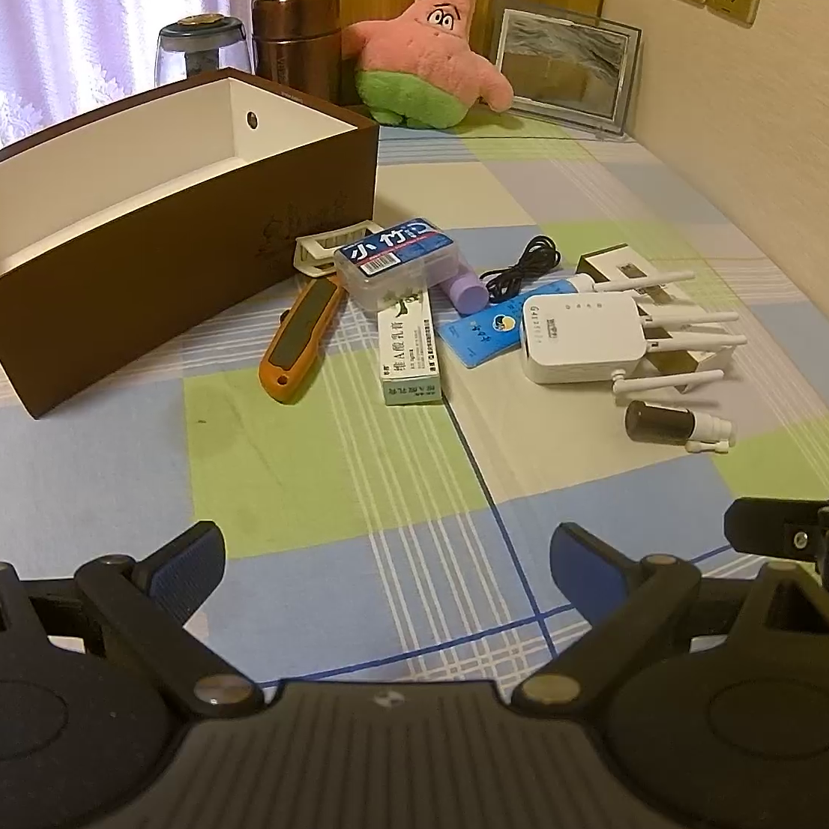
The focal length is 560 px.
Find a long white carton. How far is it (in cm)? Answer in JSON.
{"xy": [411, 352], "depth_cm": 37.7}
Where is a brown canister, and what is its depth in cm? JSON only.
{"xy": [295, 41], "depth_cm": 56.1}
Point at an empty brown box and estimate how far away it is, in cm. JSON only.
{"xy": [164, 247], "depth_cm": 35.2}
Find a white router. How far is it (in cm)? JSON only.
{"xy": [584, 337], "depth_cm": 37.2}
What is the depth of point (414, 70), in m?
0.61
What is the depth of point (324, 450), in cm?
35.1
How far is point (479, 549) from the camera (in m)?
0.31
